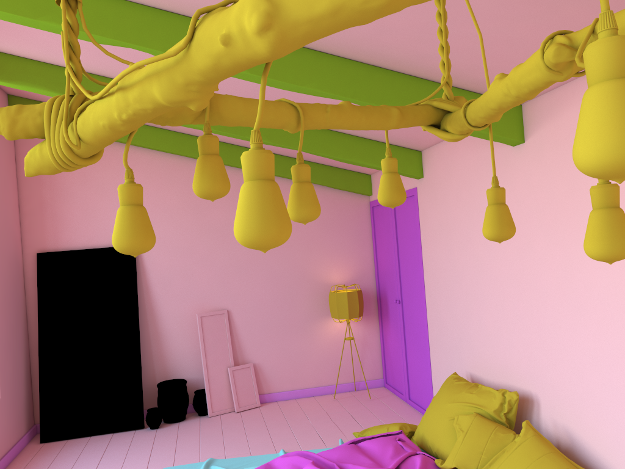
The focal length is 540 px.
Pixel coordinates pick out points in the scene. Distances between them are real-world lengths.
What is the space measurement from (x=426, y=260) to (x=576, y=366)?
2372 mm

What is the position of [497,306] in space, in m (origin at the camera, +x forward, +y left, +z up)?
(4.46, -1.52, -0.54)

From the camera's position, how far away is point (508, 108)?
147 cm

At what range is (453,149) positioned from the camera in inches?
197

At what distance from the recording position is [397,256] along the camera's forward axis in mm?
6631

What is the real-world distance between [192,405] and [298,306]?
6.12 feet

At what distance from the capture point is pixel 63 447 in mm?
6011

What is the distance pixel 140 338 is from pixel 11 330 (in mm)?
1398

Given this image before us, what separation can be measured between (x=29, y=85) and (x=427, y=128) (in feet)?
14.3

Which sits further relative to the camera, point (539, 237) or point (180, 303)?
point (180, 303)

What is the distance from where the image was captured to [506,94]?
1399mm

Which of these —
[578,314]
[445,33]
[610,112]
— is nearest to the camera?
[610,112]

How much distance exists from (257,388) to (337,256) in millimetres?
2046

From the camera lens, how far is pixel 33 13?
10.8 feet

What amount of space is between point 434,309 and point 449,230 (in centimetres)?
95

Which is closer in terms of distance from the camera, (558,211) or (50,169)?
(50,169)

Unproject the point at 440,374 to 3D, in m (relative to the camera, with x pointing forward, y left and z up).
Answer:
(5.66, -1.34, -1.39)

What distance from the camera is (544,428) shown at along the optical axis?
3.95 metres

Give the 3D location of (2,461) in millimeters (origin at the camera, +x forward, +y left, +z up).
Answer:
(5466, 3128, -2227)

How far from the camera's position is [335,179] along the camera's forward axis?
7.31 m

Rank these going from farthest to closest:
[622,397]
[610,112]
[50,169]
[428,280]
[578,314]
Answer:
[428,280] → [578,314] → [622,397] → [50,169] → [610,112]

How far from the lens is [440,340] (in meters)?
5.59

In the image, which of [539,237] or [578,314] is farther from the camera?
[539,237]
